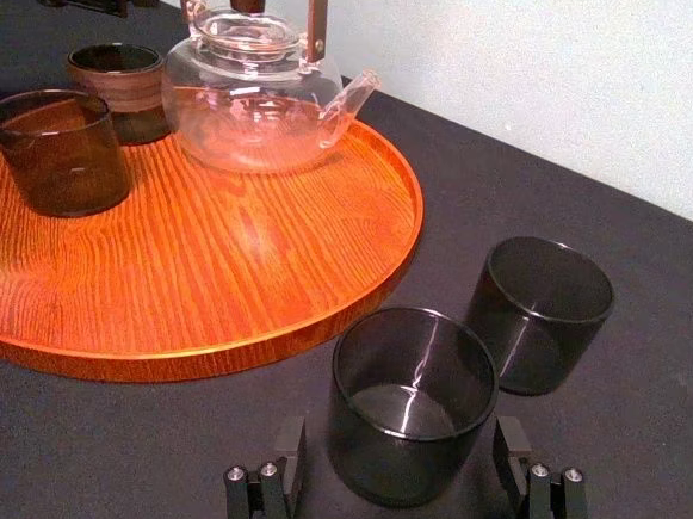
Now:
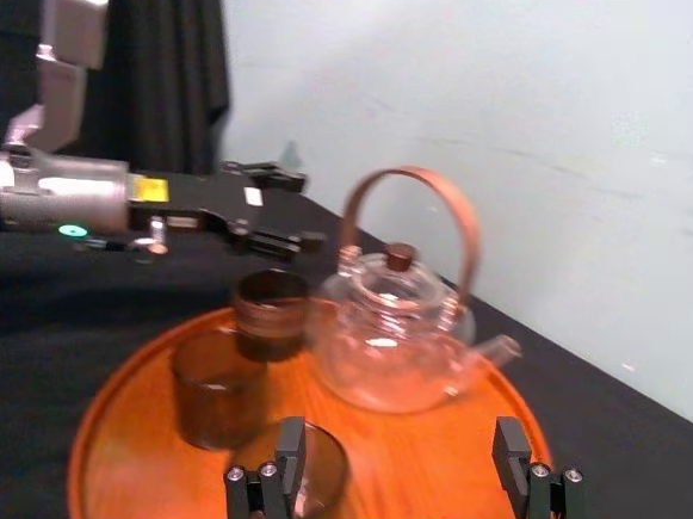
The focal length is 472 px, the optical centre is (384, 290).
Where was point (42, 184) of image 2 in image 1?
out of view
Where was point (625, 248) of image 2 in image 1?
out of view
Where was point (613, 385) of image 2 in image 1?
[495, 144]
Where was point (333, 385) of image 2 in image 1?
[201, 152]
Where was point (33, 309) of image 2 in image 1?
out of view
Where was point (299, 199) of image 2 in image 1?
[156, 3]
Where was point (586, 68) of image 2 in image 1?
out of view
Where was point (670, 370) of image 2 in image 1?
[545, 120]
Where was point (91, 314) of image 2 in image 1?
out of view
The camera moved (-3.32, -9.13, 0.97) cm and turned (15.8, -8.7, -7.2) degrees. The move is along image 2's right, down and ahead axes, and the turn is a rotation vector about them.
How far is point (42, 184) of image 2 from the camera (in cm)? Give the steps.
In image 1: out of view, so can't triangulate
Estimated depth ≈ 31.7 cm
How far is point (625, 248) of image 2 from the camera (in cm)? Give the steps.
In image 1: out of view, so can't triangulate
Estimated depth ≈ 45.1 cm
